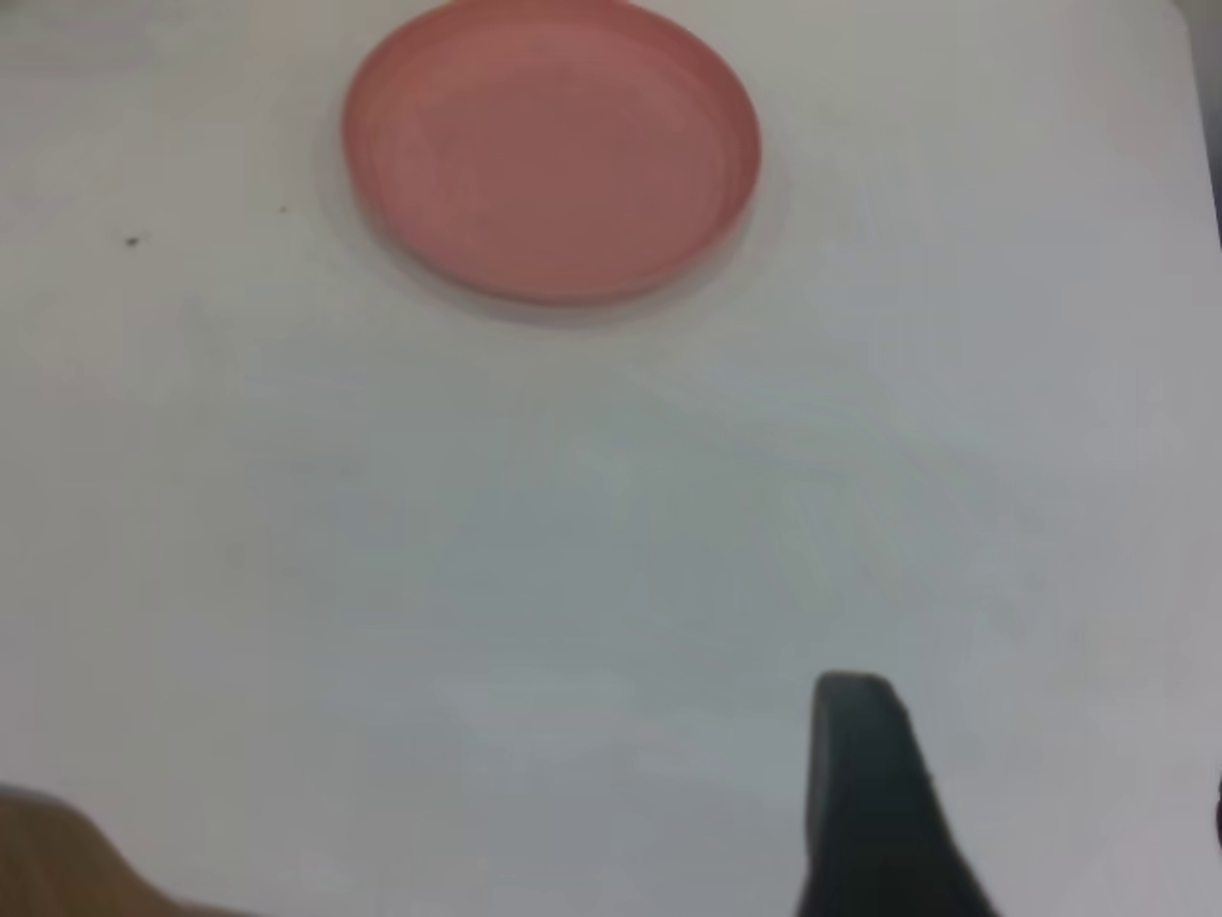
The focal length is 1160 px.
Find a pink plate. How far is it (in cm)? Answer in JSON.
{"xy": [558, 151], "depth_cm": 57.7}
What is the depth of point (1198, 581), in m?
0.486
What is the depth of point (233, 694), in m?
0.432
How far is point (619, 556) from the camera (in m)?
0.471
